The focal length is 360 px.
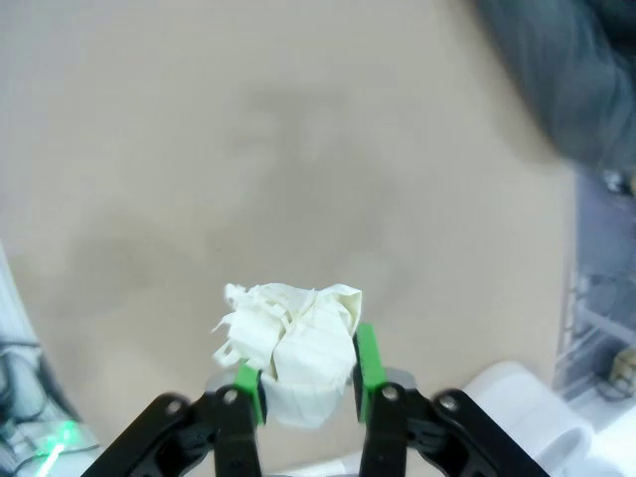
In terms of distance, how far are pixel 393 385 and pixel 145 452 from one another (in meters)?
0.073

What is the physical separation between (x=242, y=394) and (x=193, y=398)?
27.6 centimetres

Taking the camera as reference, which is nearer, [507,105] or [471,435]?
[471,435]

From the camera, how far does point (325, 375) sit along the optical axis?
4.38 inches

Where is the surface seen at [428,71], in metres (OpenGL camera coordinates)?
(0.094, 0.150, -0.270)

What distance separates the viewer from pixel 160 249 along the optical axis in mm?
286

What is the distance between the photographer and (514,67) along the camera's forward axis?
9.40 inches

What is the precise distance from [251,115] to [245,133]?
0.015m

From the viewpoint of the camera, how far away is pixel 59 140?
0.809 feet

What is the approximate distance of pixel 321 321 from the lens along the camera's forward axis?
4.70 inches

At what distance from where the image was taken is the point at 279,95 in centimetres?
26.4

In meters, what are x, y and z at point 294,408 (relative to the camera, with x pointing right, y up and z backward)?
(-0.008, -0.056, -0.116)

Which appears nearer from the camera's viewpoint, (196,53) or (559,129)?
(196,53)

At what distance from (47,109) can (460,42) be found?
1.217ft

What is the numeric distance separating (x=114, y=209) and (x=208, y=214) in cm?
8.4

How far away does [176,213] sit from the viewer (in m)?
0.279

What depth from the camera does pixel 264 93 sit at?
262 millimetres

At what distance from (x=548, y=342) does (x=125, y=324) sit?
47.4 centimetres

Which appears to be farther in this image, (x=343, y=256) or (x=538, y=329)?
(x=538, y=329)

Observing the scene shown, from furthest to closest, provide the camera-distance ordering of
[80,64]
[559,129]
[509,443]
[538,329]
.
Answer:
[538,329]
[559,129]
[80,64]
[509,443]

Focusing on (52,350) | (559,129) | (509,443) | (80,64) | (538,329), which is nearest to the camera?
(509,443)

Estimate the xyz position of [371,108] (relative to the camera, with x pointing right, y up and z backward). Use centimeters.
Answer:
(4.3, 11.2, -27.5)

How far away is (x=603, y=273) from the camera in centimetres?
36.5
